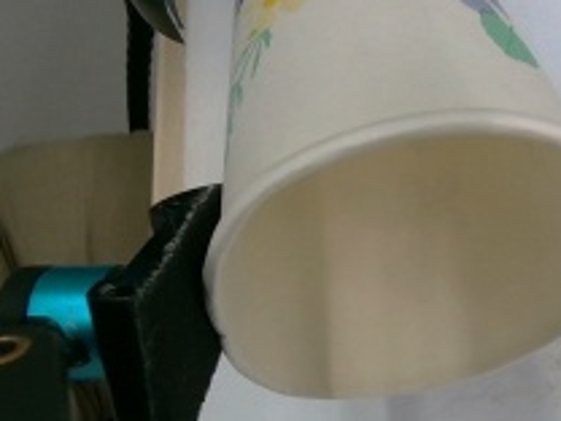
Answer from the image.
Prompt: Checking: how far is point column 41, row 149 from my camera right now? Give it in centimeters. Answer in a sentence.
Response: Point column 41, row 149 appears at a camera distance of 41.7 cm.

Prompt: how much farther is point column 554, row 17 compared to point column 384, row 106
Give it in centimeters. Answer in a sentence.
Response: The camera's distance to point column 554, row 17 is greater than its distance to point column 384, row 106 by 24.1 cm.

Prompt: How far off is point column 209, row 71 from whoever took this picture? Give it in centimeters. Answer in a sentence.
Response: The range from the camera to point column 209, row 71 is 30.8 cm.

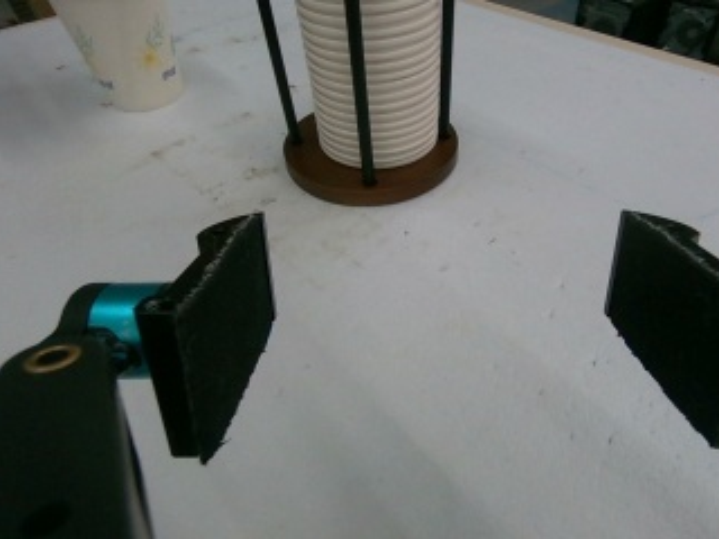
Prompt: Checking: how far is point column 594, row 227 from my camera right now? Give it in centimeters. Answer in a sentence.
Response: Point column 594, row 227 appears at a camera distance of 24.6 cm.

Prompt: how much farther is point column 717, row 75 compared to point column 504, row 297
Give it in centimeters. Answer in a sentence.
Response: The camera's distance to point column 717, row 75 is greater than its distance to point column 504, row 297 by 14.1 cm.

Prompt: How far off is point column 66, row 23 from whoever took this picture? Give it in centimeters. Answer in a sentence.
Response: The range from the camera to point column 66, row 23 is 33.9 cm.

